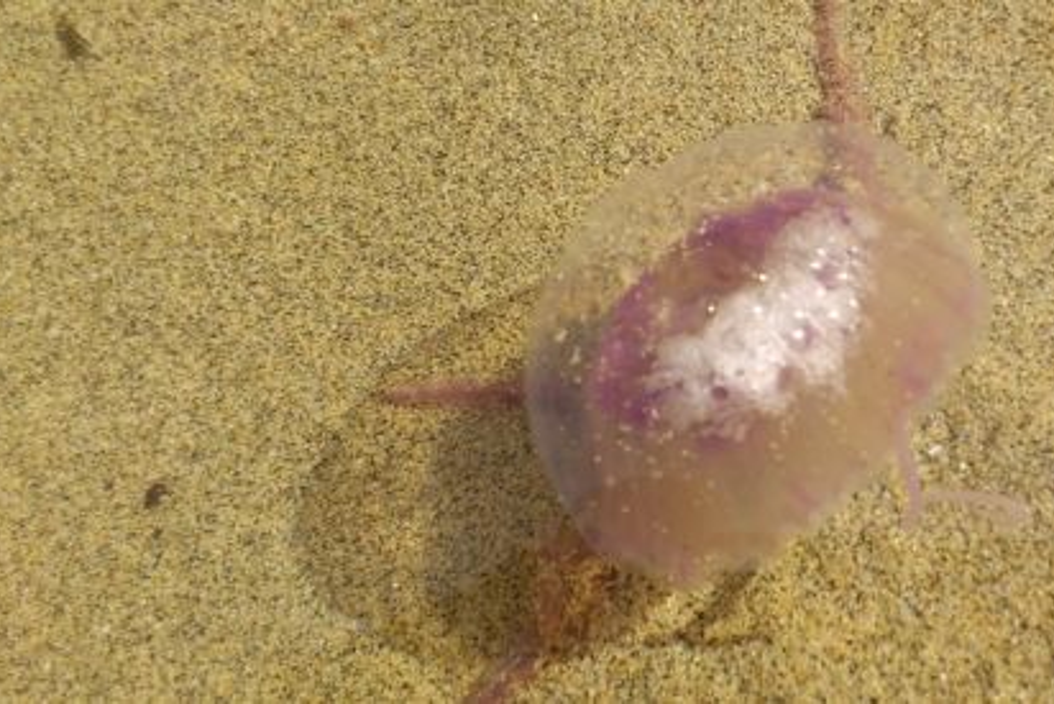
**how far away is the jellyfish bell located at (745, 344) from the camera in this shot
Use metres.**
0.204

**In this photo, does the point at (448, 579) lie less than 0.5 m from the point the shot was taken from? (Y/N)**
Y

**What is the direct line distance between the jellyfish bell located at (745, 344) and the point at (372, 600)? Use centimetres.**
8.9

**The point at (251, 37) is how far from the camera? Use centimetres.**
30.2

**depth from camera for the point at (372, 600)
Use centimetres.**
25.5

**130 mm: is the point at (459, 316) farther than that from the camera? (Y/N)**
Y

